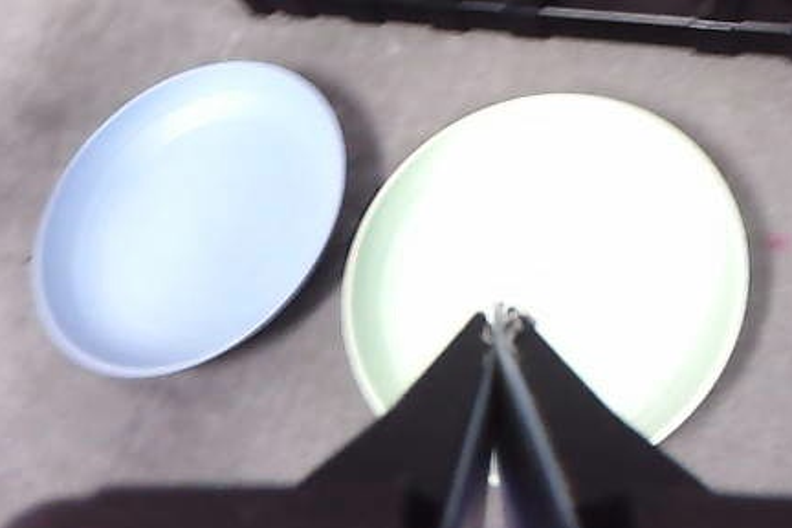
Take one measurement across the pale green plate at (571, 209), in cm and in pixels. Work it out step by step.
Actual size ≈ 20.7 cm
Edges: (353, 239), (747, 281)
Apparent size = sqrt((747 - 353)^2 + (281 - 239)^2) = 396 px
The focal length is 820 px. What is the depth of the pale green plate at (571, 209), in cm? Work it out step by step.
Distance = focal length * actual size / apparent size = 820 * 20.7 / 396 = 42.9 cm
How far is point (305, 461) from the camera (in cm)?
41.7
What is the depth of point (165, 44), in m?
0.589
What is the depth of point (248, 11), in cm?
58.1
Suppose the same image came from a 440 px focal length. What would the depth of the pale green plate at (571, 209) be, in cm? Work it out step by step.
Distance = focal length * actual size / apparent size = 440 * 20.7 / 396 = 23.0 cm
